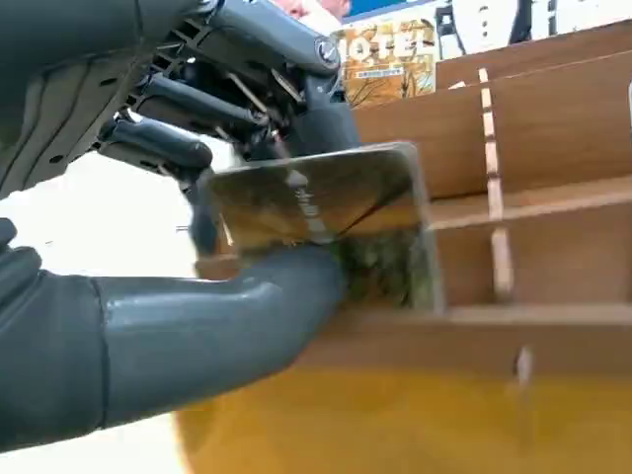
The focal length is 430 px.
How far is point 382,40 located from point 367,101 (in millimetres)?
29

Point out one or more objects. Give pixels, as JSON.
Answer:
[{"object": "glossy card", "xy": [321, 197]}]

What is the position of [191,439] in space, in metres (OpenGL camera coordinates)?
(-0.041, -0.067, -0.139)

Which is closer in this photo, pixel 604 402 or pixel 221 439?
pixel 604 402

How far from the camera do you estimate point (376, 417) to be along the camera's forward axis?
0.385 feet

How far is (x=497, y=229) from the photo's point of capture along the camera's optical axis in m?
0.12

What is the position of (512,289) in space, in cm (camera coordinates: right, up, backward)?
(5.0, -1.4, -11.0)

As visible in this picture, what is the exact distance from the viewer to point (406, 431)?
0.12m

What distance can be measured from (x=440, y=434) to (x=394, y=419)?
1.2 centimetres

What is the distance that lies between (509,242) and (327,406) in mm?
70

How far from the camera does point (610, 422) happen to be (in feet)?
0.33

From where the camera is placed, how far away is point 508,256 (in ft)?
0.38

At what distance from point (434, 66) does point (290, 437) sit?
17.8 cm

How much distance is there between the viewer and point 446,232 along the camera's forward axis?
0.13 meters

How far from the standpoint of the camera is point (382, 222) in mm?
109

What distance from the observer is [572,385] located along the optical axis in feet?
0.33
